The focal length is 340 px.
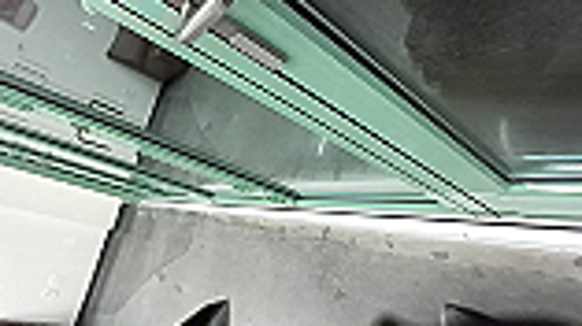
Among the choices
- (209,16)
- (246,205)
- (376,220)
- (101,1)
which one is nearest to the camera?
(209,16)

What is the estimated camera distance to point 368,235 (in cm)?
142.0

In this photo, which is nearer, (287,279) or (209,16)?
(209,16)

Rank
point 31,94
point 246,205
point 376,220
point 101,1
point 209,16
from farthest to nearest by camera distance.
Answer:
point 246,205 > point 376,220 > point 31,94 > point 101,1 > point 209,16

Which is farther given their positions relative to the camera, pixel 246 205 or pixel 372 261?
pixel 246 205

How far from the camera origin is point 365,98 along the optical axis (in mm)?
521

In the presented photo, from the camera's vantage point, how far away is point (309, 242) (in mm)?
1694

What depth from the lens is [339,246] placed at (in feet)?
5.00

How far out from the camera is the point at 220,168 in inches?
57.33

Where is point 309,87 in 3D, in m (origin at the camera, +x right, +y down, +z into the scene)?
(0.030, -0.121, 0.533)

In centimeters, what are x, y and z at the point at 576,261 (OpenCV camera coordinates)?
(74.2, 25.6, 86.9)

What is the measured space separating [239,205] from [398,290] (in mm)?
1409

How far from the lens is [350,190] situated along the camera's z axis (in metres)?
1.43

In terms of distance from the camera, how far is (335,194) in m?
1.57

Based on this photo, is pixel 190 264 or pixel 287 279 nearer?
pixel 287 279

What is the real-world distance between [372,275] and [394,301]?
0.446 feet

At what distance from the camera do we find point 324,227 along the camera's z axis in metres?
1.65

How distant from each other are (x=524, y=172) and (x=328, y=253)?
3.186 feet

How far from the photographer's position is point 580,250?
870 millimetres

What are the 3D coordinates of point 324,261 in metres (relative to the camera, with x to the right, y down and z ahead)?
(0.156, 0.460, 1.569)

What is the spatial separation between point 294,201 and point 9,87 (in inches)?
49.24

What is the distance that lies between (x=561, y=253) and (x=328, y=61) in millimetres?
895

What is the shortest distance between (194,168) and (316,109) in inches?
38.64
